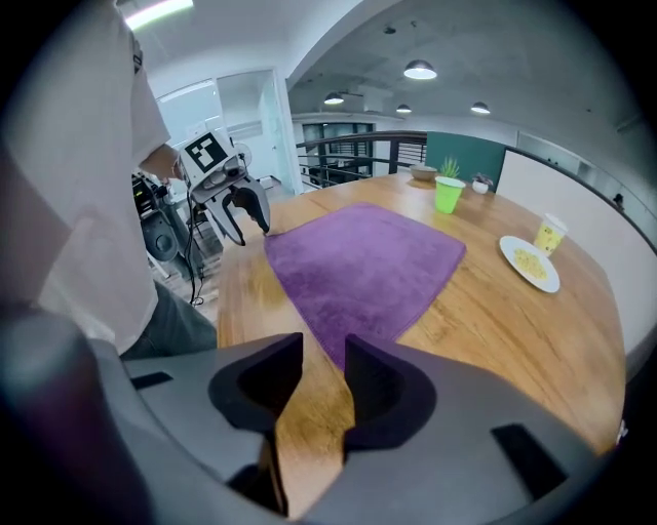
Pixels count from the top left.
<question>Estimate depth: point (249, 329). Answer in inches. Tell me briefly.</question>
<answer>Close to 6.5 inches.</answer>
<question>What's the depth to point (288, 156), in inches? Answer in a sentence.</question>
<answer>Point (288, 156) sits about 94.1 inches away.</answer>
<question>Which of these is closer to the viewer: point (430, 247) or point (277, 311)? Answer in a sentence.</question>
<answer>Point (277, 311) is nearer.</answer>
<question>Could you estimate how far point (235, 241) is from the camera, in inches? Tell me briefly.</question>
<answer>Close to 9.6 inches.</answer>
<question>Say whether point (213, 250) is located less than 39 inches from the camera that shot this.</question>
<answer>no</answer>
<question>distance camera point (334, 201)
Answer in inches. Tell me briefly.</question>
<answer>Approximately 17.0 inches.</answer>
